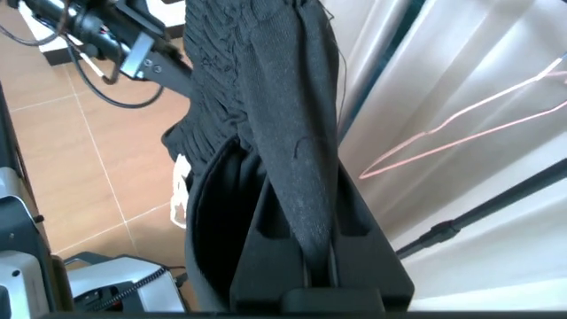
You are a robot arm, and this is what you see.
1. Report the depth value at the spot at (346, 60).
(A) 259.4cm
(B) 122.6cm
(C) 178.3cm
(D) 84.3cm
D
2. Looking at this photo, is the spot at (437, 177) farther from the camera than the spot at (545, 146)?
(A) No
(B) Yes
B
3. From the camera, how far is the spot at (104, 133)?
(A) 77.4cm
(B) 140.3cm
(C) 254.6cm
(D) 42.6cm
B
4. Between the spot at (381, 195) and the spot at (449, 248), which is nearer the lens?
(A) the spot at (381, 195)
(B) the spot at (449, 248)
B
5. How far is the spot at (148, 89) from where the picture was taken?
(A) 32.1cm
(B) 155.0cm
(C) 340.8cm
(D) 70.5cm
B
6. The spot at (437, 177) and the spot at (148, 89): distance?
(A) 146.4cm
(B) 212.9cm
A
